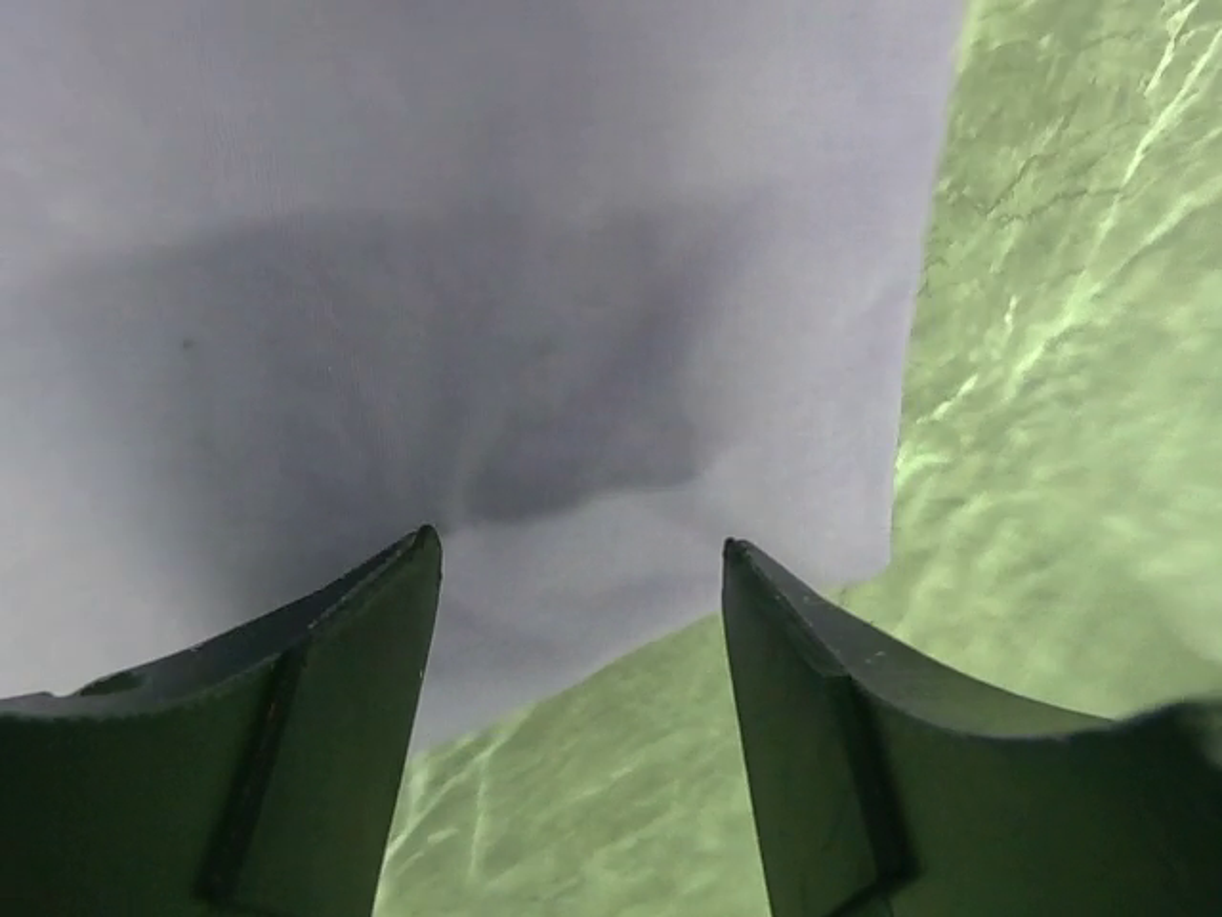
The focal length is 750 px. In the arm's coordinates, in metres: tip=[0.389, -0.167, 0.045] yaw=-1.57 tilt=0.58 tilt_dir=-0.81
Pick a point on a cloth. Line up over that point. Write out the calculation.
Cloth: at (541, 277)
Going straight down, the gripper lands at: (525, 478)
Offset right in the picture ≈ 0.004 m
Offset up in the picture ≈ 0.047 m
Picture right, in the arm's axes = (cos(yaw), sin(yaw)) = (cos(-1.57), sin(-1.57)) = (0.001, -1.000)
Picture up, in the arm's axes = (-sin(yaw), cos(yaw)) = (1.000, 0.001)
Move = offset right × picture right + offset up × picture up = 0.004 × (0.001, -1.000) + 0.047 × (1.000, 0.001) = (0.047, -0.004) m
New position = tip + move = (0.389, -0.167) + (0.047, -0.004) = (0.436, -0.171) m
Length of the move = √(0.047² + (-0.004)²) = 0.047 m
Already lined up (within 0.02 m)? 0.047 ≥ 0.02, so no
